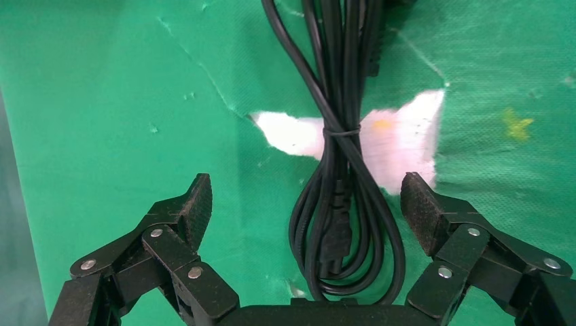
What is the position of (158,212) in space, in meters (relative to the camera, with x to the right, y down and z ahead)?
(-0.054, 0.019, 0.122)

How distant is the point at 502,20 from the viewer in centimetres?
14.1

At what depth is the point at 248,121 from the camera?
0.196m

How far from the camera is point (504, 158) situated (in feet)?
0.504

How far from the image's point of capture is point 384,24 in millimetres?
155

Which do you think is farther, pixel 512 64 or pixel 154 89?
pixel 154 89

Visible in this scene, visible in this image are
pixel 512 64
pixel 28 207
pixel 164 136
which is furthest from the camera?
pixel 28 207

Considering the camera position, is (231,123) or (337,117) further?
(231,123)

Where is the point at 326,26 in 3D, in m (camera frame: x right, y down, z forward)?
(0.019, -0.069, 0.146)

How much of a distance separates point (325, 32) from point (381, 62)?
0.036m

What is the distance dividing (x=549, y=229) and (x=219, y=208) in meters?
0.200

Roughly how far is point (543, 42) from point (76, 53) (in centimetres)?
30.6

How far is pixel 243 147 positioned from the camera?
0.202m

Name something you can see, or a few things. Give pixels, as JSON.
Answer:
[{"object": "floppy power cord", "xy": [344, 197]}]

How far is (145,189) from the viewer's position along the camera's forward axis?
0.241 metres

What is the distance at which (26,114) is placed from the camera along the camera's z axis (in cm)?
26.9

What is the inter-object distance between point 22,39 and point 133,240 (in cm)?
26.3

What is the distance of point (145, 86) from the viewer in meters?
0.218
